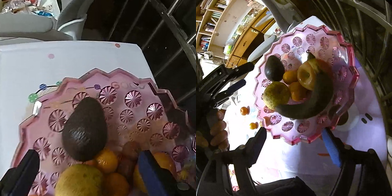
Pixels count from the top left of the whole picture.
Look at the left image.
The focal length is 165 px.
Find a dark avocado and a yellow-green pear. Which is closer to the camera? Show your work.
Dark avocado: pixel (85, 130), depth ≈ 18.5 cm
Yellow-green pear: pixel (79, 192), depth ≈ 15.2 cm
Comparison: 15.2 < 18.5
Answer: yellow-green pear
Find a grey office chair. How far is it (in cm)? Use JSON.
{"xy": [13, 23], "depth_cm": 29.4}
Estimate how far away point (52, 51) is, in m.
0.303
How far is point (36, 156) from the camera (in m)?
0.105
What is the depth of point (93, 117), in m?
0.190
